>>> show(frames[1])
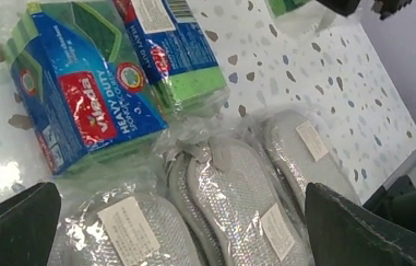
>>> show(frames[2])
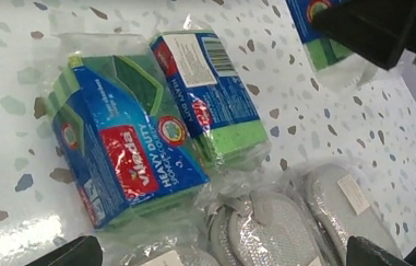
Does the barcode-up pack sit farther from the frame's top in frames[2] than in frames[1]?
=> yes
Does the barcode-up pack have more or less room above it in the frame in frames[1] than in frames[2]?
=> less
